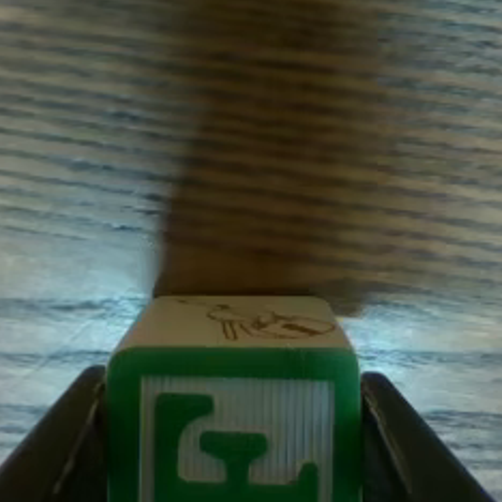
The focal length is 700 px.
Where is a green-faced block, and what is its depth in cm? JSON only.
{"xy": [232, 372], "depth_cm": 7.8}
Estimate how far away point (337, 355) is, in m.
0.080
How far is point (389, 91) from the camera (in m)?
0.101
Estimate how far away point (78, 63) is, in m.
0.104
